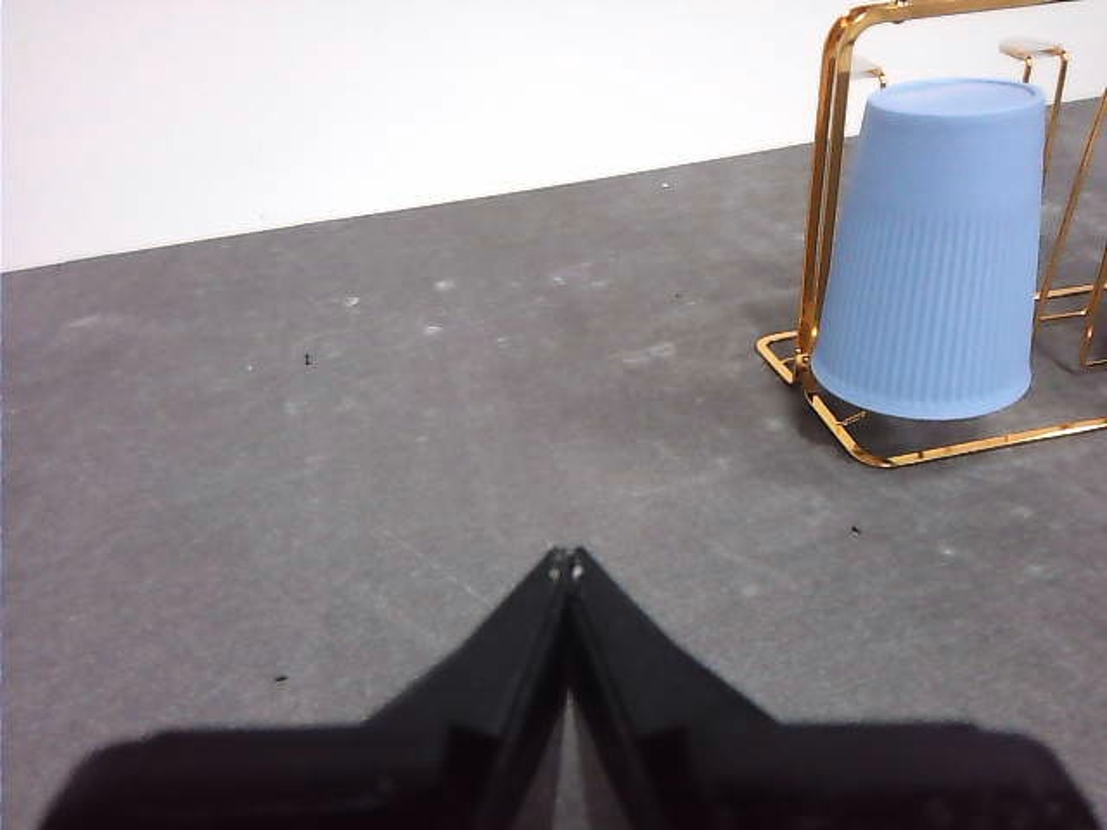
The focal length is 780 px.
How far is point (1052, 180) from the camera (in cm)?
61.8
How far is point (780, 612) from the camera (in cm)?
27.6
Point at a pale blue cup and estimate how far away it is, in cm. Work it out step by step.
Pixel: (927, 310)
Edge pixels: (918, 417), (940, 80)
Span in pixels = sqrt((940 - 918)^2 + (417 - 80)^2) = 338 px
True span ≈ 11.9 cm
Depth = focal length * true span / span in pixels = 780 * 11.9 / 338 = 27.5 cm
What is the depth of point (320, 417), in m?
0.41
